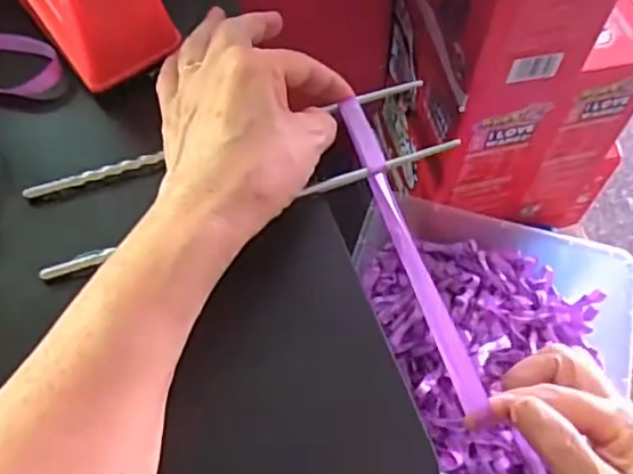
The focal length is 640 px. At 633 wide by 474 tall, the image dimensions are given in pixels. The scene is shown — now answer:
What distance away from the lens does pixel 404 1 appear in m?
0.702

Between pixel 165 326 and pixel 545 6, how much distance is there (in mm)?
394

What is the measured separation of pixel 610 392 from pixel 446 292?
1.323ft

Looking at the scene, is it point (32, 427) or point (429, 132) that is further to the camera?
point (429, 132)

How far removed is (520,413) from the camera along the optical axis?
0.951 feet

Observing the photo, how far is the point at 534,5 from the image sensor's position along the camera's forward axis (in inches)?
19.10

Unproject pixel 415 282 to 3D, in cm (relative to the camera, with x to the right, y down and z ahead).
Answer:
(5.2, 2.4, 33.7)

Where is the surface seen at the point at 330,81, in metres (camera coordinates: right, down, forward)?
(0.008, -0.085, 0.352)

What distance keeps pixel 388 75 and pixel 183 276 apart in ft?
2.055

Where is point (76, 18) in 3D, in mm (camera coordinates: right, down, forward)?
(-122, -111, 329)

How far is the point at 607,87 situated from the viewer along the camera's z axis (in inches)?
25.45

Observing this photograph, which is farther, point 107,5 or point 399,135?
point 399,135

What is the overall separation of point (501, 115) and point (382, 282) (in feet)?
0.741

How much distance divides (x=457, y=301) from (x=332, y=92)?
16.04 inches

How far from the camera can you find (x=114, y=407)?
23.5 cm

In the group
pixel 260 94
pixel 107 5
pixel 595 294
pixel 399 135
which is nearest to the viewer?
pixel 260 94

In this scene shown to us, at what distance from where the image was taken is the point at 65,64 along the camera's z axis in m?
0.376

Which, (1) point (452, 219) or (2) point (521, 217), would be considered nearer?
(1) point (452, 219)

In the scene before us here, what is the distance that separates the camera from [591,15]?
0.512m

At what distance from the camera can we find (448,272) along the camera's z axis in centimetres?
73.7

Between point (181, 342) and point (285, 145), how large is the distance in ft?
0.322

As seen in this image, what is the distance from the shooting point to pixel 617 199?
4.110 ft

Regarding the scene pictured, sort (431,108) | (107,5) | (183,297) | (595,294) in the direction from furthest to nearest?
(595,294), (431,108), (107,5), (183,297)
